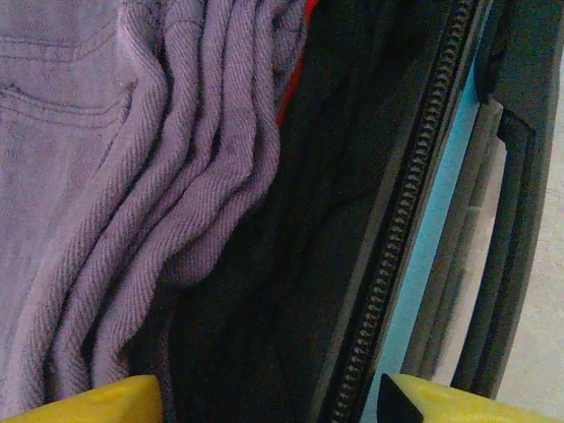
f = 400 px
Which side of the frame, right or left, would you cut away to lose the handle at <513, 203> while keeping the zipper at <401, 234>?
Right.
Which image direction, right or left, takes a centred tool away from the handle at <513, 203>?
Left.
